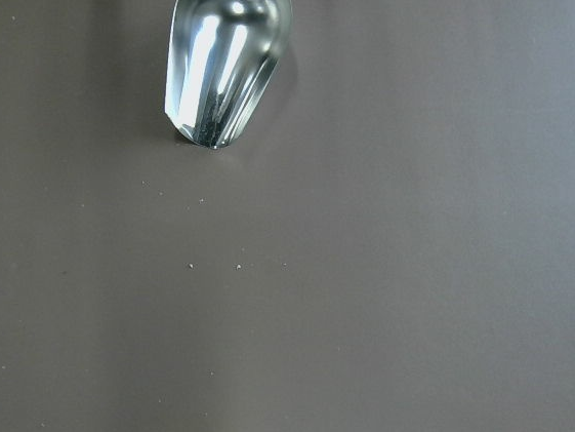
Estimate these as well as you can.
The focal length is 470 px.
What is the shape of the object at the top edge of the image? It is curved and tapers towards its lower end.
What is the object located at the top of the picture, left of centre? It is a metal scoop.
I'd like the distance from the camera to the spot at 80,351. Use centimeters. 38.1 centimetres
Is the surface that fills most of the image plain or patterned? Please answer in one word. Plain
